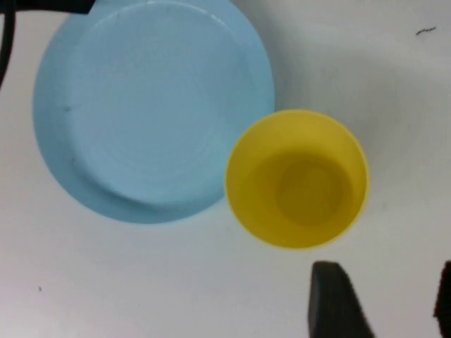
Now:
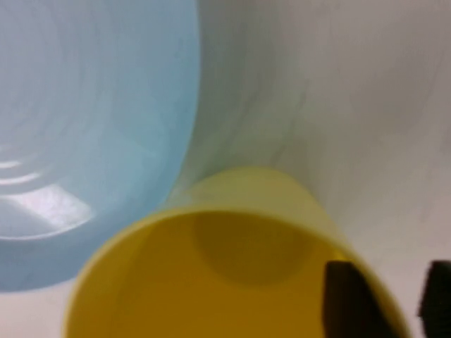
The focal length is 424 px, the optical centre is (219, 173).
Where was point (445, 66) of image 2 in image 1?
[411, 98]
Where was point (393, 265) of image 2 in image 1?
[406, 218]
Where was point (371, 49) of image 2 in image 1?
[368, 95]
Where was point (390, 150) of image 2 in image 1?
[389, 146]
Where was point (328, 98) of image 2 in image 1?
[348, 122]
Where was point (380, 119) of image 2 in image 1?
[379, 130]
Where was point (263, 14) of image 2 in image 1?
[307, 85]
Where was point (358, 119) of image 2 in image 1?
[367, 131]
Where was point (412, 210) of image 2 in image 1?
[410, 180]
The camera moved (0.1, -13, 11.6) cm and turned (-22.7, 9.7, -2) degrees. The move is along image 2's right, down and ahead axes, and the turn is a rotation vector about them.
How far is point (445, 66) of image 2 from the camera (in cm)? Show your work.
In image 1: (411, 98)
Lens distortion: small
Corrected for the turn = (411, 98) rotated by (22.7, -9.7, 2) degrees = (358, -81)
Parallax in y = -81 - 66 = -147 px
Pixels from centre = -81 - 173 = -254 px
Depth = (focal length × move down - pixels from centre × move ahead) / parallax = (424 × (-13) - (-254) × 11.6) / (-147) = (-5512 - (-2946.4)) / (-147) = -2565.6 / (-147) = 17.5 cm
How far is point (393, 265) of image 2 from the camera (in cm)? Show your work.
In image 1: (406, 218)
Lens distortion: small
Corrected for the turn = (406, 218) rotated by (22.7, -9.7, 2) degrees = (331, 54)
Parallax in y = 54 - 265 = -211 px
Pixels from centre = 54 - 173 = -119 px
Depth = (focal length × move down - pixels from centre × move ahead) / parallax = (424 × (-13) - (-119) × 11.6) / (-211) = (-5512 - (-1380.4)) / (-211) = -4131.6 / (-211) = 19.6 cm
